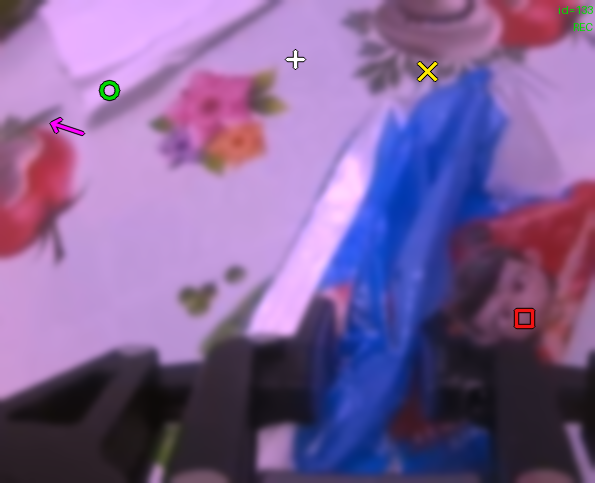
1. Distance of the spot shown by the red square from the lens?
0.166 m
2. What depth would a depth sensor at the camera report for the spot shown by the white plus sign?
0.253 m
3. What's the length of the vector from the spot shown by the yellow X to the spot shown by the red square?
0.124 m
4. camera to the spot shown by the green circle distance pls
0.258 m
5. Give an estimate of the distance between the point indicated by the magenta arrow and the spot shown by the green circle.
0.032 m
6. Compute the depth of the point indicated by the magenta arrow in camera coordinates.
0.258 m
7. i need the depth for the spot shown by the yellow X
0.241 m
